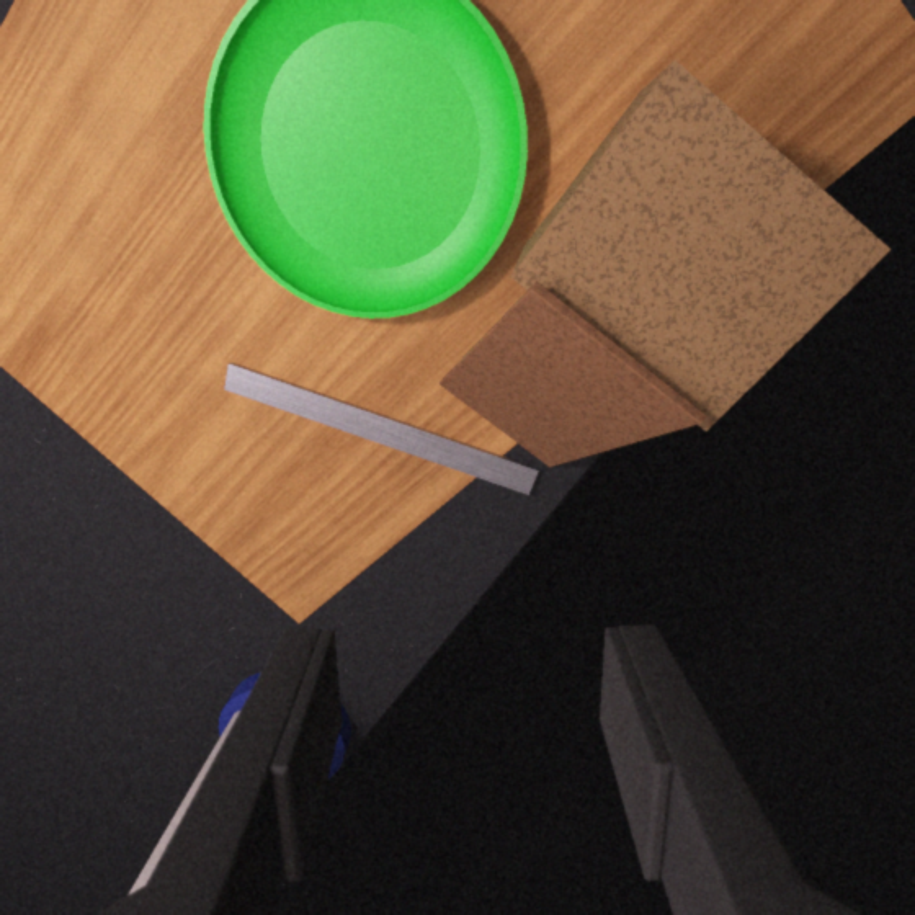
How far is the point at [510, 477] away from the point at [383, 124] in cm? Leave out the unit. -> 18.7
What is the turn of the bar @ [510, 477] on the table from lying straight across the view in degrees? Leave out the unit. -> 17
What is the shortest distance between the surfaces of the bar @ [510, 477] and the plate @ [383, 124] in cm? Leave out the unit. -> 5.2
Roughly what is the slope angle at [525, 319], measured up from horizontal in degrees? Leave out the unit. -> 51
